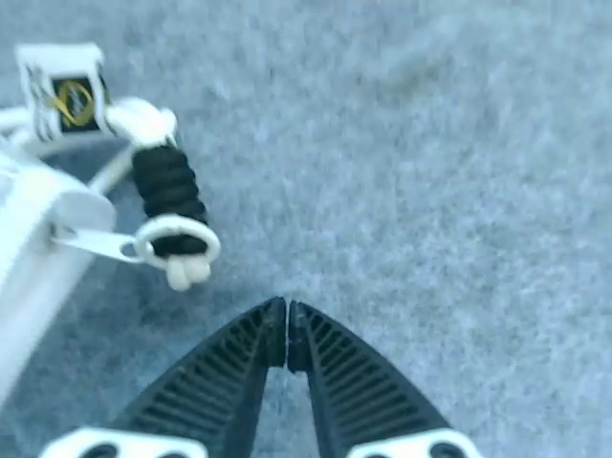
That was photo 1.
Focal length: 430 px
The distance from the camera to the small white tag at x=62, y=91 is 12.6 cm.
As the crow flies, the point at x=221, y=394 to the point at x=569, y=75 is 14.4 cm.
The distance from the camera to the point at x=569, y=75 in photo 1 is 14.3 cm.
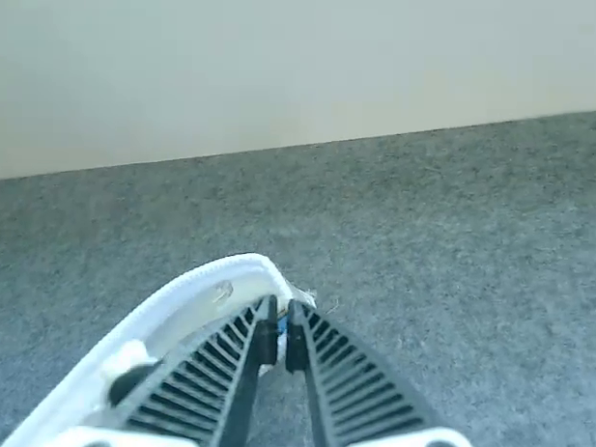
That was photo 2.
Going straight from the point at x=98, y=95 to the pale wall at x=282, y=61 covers 20.5 cm.
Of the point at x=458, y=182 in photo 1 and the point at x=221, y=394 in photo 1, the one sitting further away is the point at x=458, y=182 in photo 1.
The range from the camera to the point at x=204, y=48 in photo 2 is 41.1 cm.
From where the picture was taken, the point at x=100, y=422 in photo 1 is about 13.2 cm away.
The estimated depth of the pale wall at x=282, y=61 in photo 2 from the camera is 40.8 cm.
